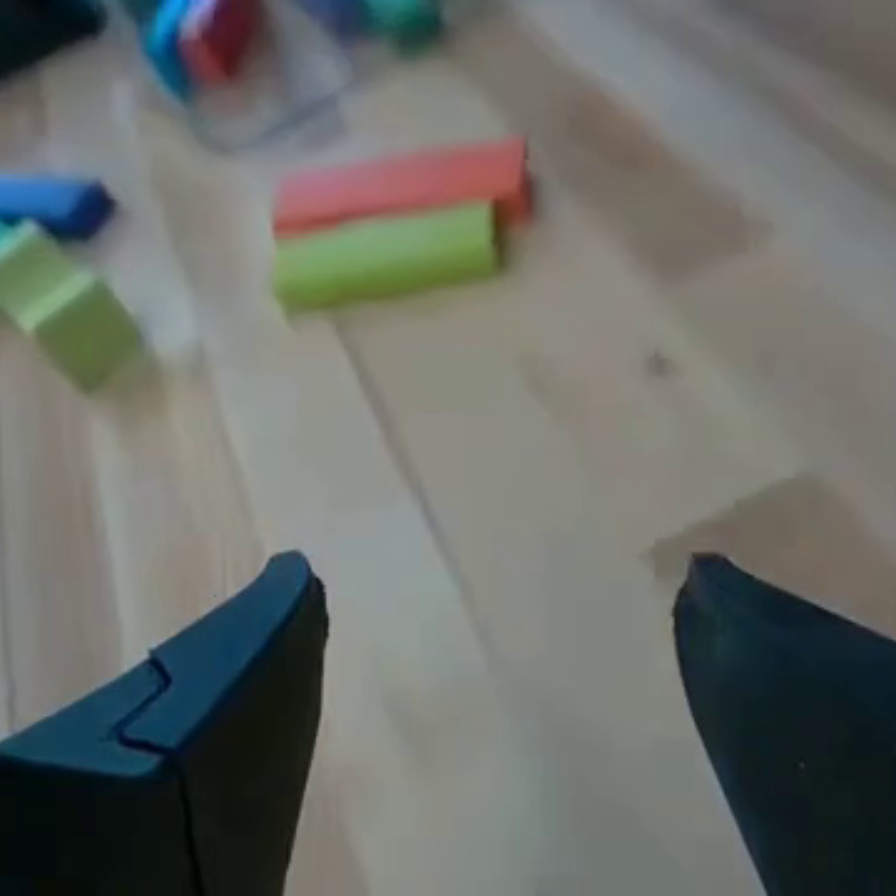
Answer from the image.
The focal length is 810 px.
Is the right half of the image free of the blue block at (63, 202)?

Yes

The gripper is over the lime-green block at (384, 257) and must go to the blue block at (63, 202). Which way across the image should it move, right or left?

Left

